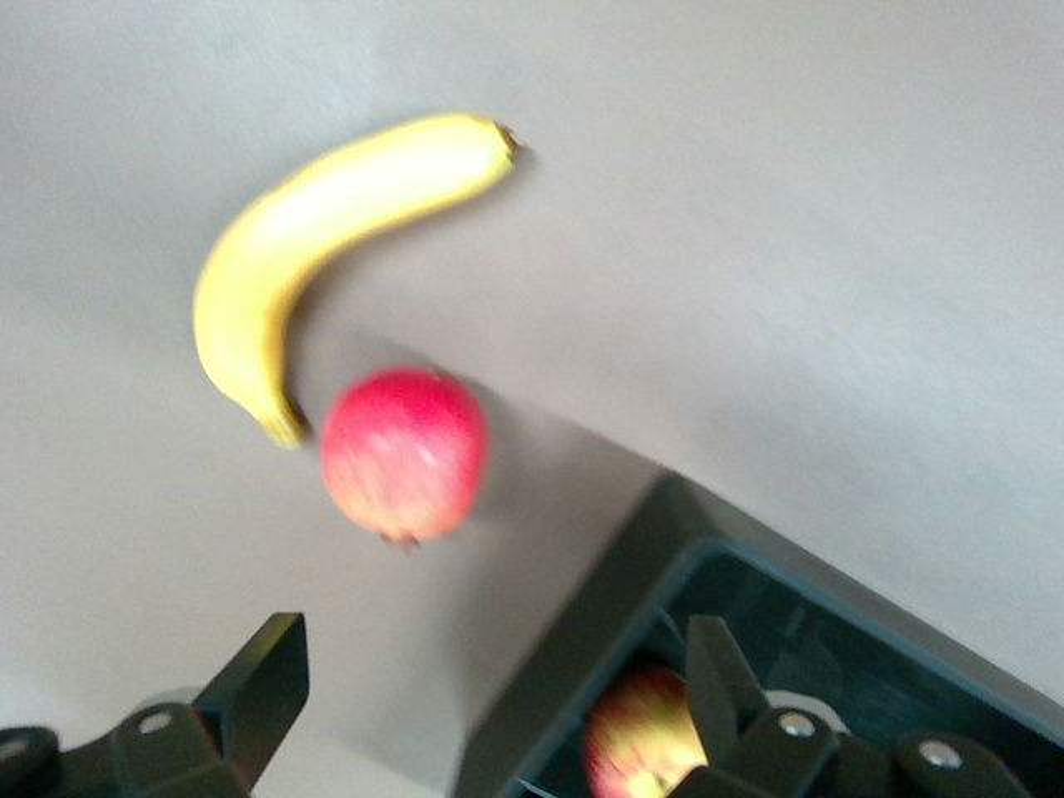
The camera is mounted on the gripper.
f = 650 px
Who is nearer to the camera, the red pomegranate at 403,454 or the box at 719,571? Answer in JSON.
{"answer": "red pomegranate"}
Planning a pinch grasp on the red pomegranate at 403,454: how wide is it? In inches, please. Answer in JSON.
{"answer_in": 2.9}
From the camera, how far is the apple at 635,742? In inches, please. Answer in JSON.
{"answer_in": 12.7}
please estimate depth for the whole banana at 318,215
In inches, please. Answer in JSON.
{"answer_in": 10.9}
How distant is the whole banana at 318,215 from the apple at 635,742? In inches, please. Answer in JSON.
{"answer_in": 11.5}
